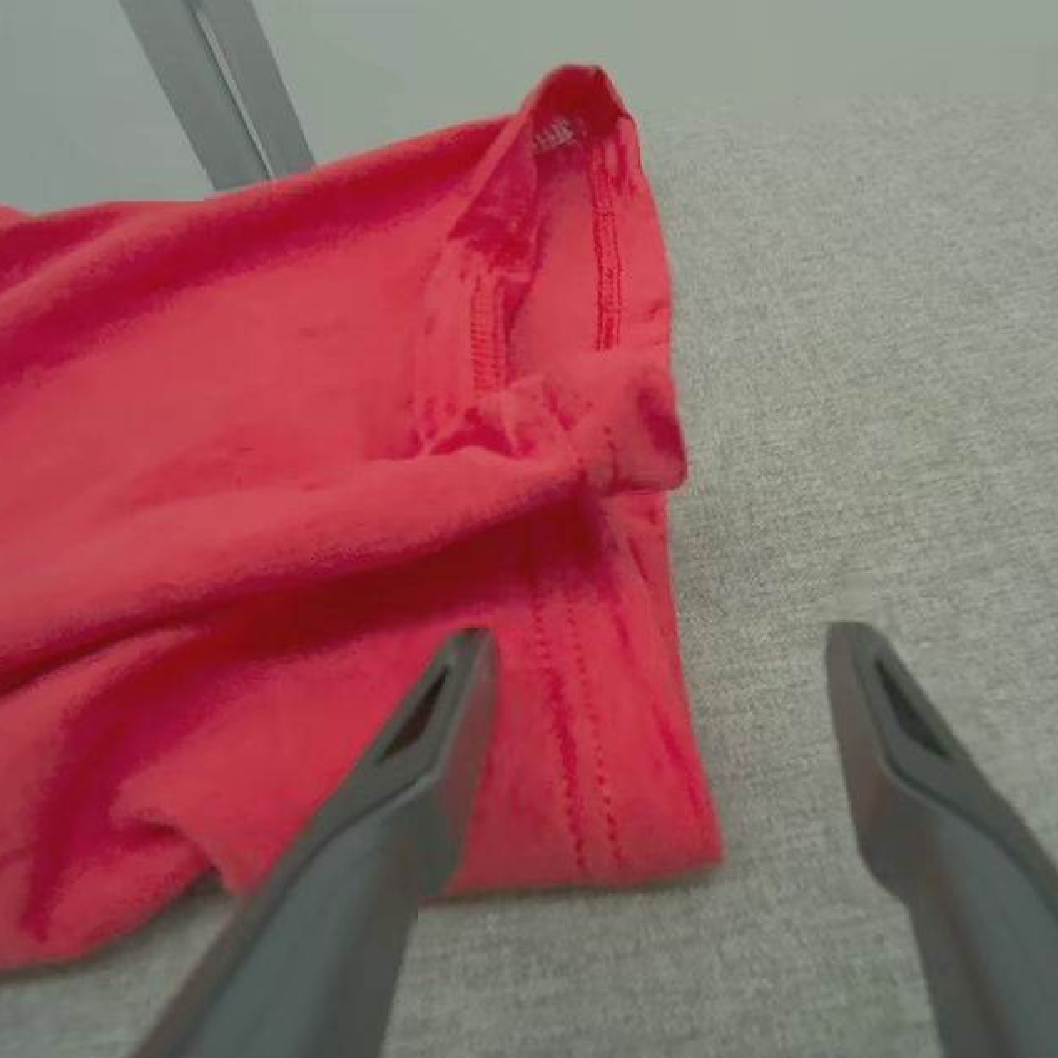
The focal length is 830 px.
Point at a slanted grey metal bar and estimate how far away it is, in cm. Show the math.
Location: (214, 71)
Opposite edges: (166, 98), (270, 50)
Apparent size = sqrt((270 - 166)**2 + (98 - 50)**2) = 115 px
Real size ~ 7.6 cm
Depth = focal length * real size / apparent size = 830 * 7.6 / 115 = 54.9 cm
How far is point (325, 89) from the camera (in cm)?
53.6
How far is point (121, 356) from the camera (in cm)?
19.5
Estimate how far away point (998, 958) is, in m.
0.066
